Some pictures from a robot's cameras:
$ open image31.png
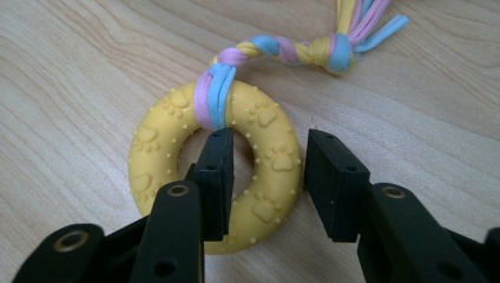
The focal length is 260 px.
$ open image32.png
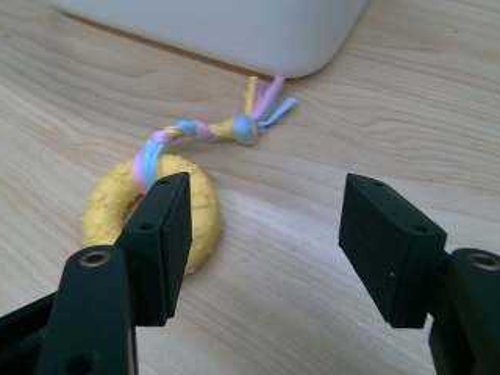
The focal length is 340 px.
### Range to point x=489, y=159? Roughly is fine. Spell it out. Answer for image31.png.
Eleven centimetres.

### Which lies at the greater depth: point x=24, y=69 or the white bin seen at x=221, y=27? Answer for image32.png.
Point x=24, y=69.

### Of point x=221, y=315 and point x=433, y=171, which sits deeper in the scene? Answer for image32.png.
Point x=433, y=171.

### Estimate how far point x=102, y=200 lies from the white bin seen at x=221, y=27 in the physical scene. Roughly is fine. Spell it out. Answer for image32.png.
Twelve centimetres.

